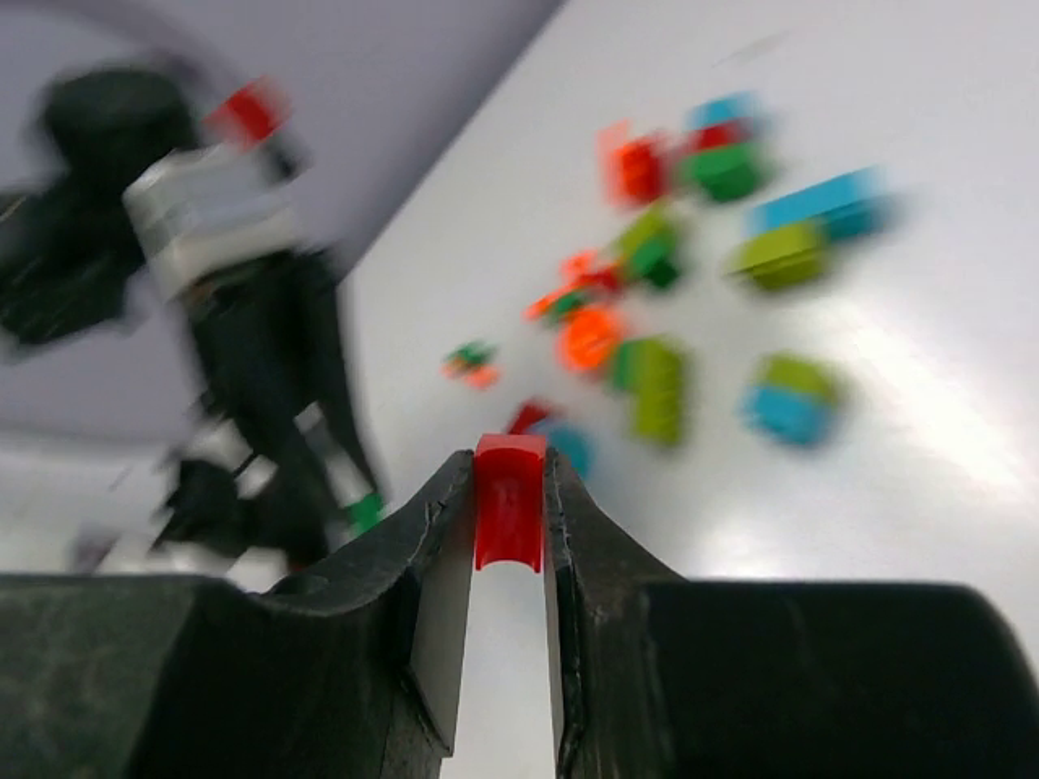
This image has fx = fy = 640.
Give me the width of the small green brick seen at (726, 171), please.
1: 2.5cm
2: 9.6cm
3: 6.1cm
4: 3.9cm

4

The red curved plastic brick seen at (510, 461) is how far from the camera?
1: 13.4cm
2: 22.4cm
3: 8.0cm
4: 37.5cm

1

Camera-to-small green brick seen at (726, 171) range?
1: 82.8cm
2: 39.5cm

2

